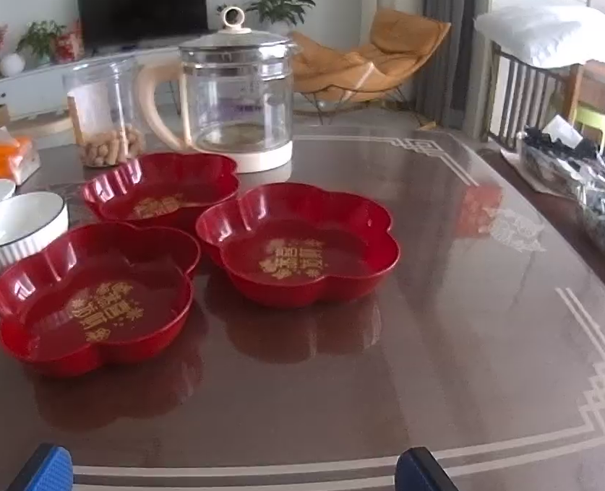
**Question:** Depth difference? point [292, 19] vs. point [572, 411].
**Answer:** 243.3 cm

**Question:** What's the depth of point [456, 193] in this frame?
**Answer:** 58.0 cm

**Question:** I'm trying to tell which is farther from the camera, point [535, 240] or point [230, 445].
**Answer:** Point [535, 240]

